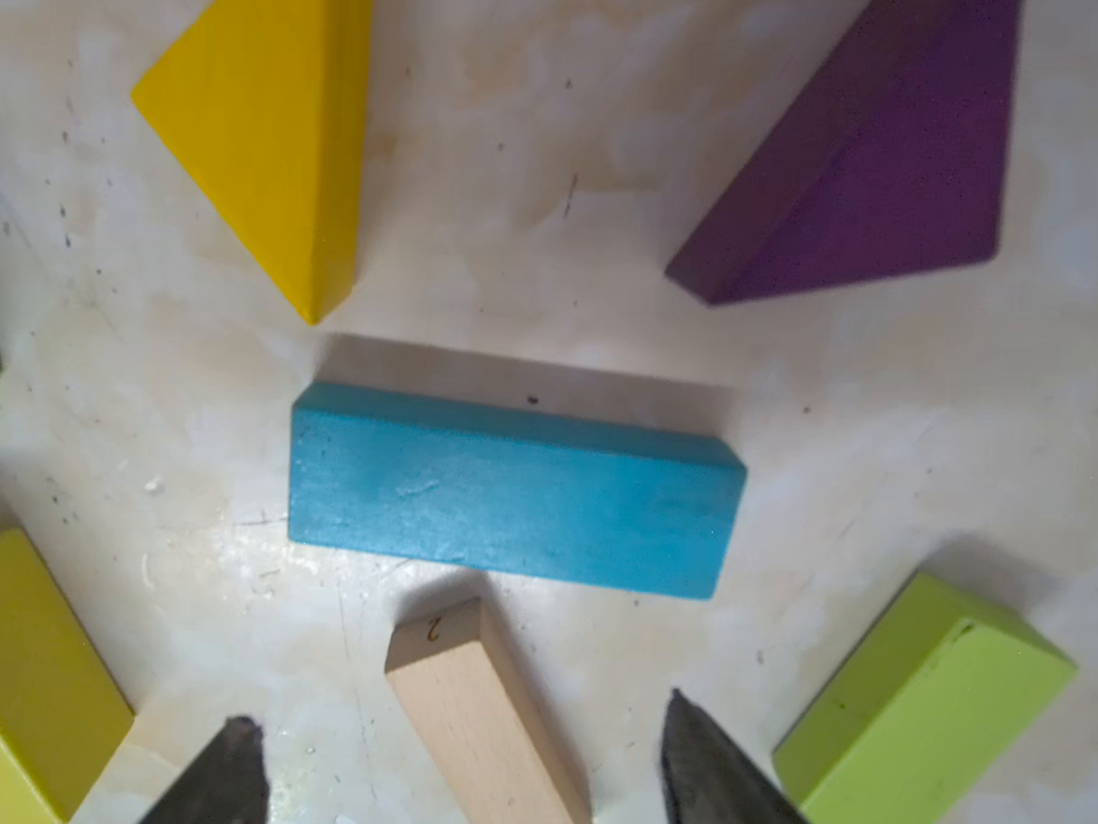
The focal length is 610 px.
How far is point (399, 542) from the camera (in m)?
0.127
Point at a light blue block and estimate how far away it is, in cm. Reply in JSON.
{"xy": [426, 478], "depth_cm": 12.2}
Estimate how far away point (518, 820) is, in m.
0.151
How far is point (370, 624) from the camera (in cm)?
15.2
